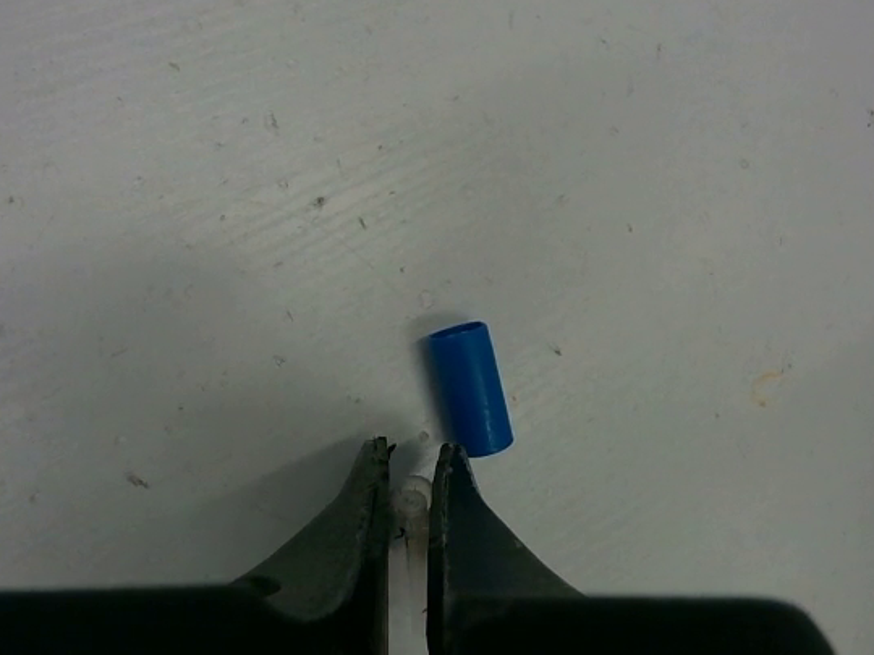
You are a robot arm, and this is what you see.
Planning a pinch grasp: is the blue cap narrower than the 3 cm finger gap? yes
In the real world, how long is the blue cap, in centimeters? Estimated 3.3 cm.
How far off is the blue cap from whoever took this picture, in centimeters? Approximately 15.0 cm.
